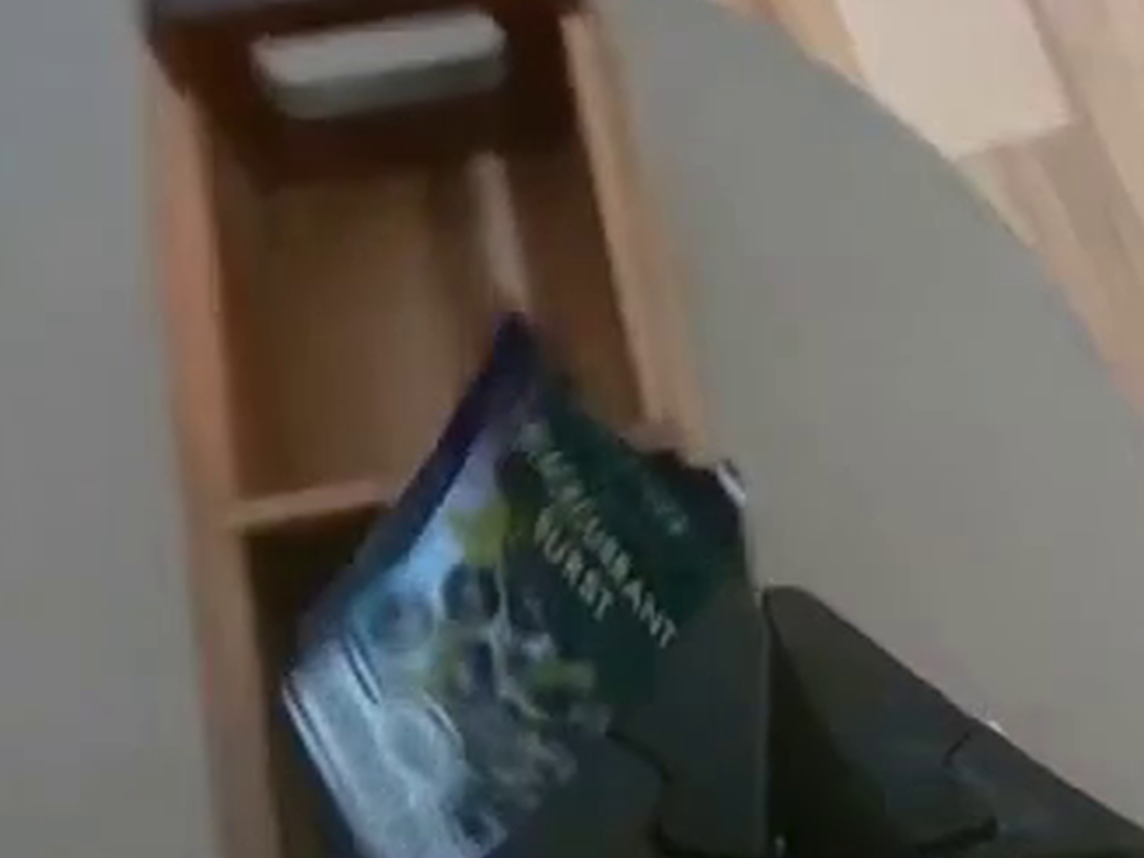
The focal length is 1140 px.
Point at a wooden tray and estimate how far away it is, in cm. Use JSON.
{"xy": [393, 215], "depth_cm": 22.0}
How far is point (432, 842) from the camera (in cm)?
13.4
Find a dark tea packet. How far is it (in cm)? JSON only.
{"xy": [488, 635], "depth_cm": 13.9}
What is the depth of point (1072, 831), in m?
0.06
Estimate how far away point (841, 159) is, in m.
0.24
